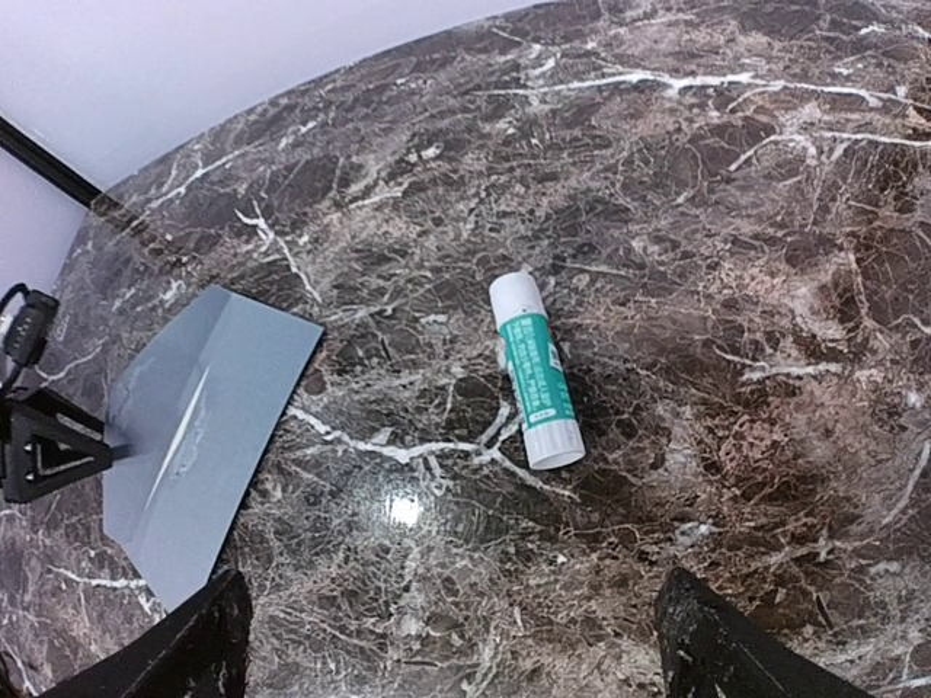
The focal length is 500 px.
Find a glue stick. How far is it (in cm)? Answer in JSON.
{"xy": [554, 444], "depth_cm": 19.2}
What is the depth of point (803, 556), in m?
0.15
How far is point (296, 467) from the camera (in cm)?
26.7
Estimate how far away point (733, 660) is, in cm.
6.2
